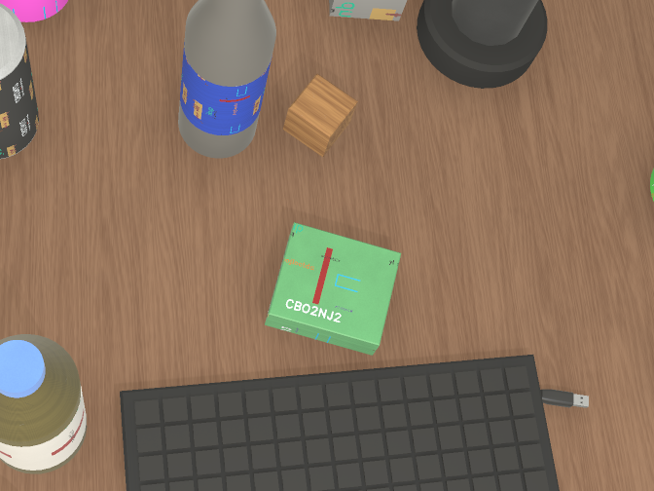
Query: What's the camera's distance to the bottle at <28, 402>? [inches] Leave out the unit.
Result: 26.2
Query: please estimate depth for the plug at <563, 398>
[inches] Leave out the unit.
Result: 33.6
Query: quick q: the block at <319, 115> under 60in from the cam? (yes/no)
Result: Yes
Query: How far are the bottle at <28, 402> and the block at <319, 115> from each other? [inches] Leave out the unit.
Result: 12.7
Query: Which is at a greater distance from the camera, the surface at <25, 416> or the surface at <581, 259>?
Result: surface at <581, 259>
